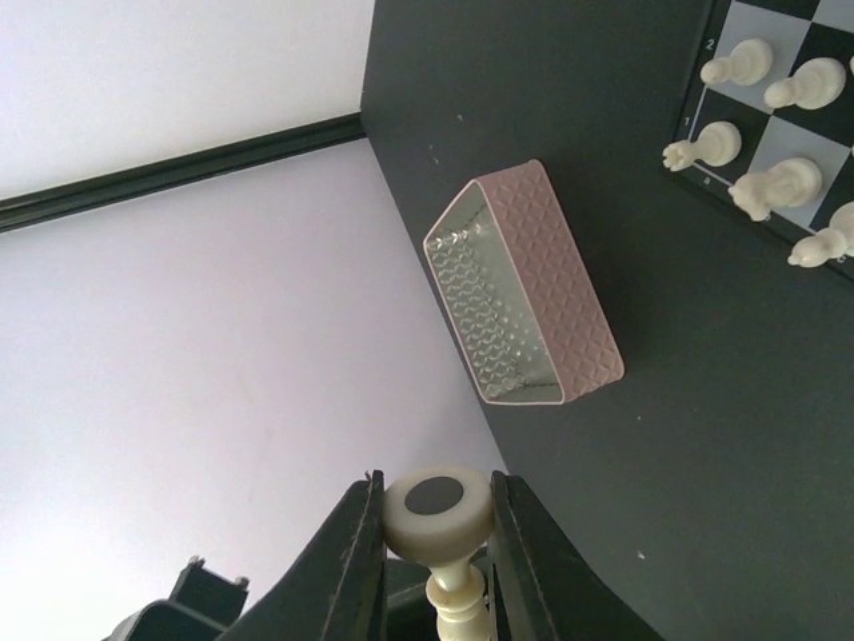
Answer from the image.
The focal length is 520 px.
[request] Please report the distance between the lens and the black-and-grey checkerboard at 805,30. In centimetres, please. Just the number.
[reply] 17.5
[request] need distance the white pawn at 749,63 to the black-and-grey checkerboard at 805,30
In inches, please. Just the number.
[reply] 0.7
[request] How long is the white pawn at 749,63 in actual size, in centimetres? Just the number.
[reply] 2.4
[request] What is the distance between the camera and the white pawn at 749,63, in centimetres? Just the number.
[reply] 18.8
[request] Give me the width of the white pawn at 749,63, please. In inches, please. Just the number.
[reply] 0.5
